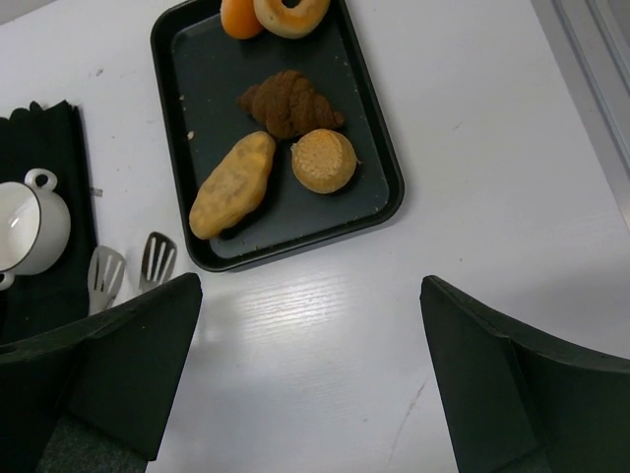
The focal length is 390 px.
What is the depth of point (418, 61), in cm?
41.8
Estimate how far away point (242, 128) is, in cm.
45.1
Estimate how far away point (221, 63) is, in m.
0.474
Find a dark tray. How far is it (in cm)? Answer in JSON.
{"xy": [204, 68], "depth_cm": 47.8}
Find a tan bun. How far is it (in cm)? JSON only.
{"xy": [291, 24], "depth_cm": 41.7}
